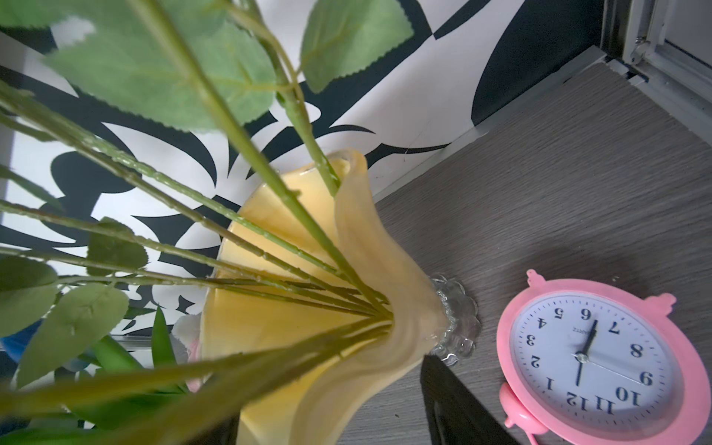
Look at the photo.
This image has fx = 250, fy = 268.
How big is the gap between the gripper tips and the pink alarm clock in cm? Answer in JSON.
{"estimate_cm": 20.5}

